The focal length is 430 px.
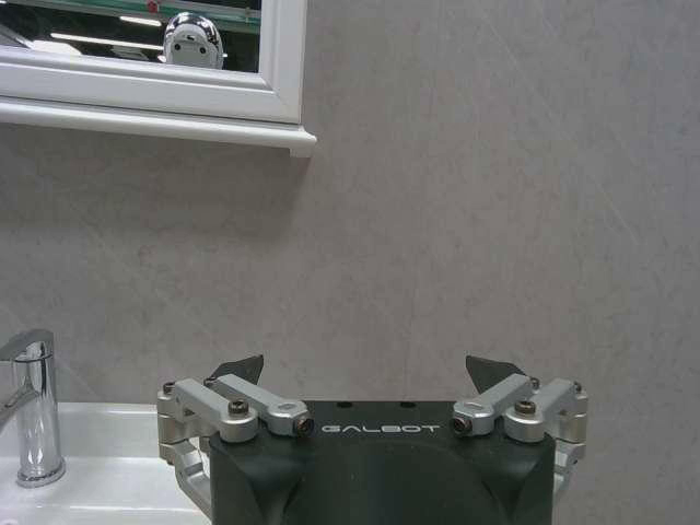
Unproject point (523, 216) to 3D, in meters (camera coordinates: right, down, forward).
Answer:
(0.273, -0.074, 0.637)

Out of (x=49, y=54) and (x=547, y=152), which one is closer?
(x=49, y=54)

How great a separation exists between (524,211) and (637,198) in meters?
0.19

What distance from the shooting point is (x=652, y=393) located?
70.8 centimetres

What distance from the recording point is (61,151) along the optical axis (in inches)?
21.67

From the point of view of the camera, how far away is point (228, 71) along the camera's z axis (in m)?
0.46

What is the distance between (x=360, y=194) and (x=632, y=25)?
47.7 centimetres

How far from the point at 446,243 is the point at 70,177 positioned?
0.52 m

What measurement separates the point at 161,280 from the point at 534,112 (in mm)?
586

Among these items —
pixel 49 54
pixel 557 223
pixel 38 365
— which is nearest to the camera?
pixel 49 54

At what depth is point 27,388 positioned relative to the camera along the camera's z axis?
50.0cm

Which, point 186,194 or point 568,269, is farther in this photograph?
point 568,269

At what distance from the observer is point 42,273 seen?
56.9cm

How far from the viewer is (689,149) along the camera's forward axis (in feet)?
2.15

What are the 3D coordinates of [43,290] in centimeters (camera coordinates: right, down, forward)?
(-40.5, 3.5, 57.2)

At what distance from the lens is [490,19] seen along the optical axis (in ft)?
1.94

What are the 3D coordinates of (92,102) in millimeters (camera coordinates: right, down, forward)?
(-262, -171, 444)

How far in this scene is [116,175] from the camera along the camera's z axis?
0.56 metres

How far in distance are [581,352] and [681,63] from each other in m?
0.47

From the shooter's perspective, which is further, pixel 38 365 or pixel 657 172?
pixel 657 172

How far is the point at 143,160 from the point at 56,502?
43.5cm

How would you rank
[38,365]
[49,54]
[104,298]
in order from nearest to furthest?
[49,54], [38,365], [104,298]

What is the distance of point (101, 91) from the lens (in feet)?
1.45
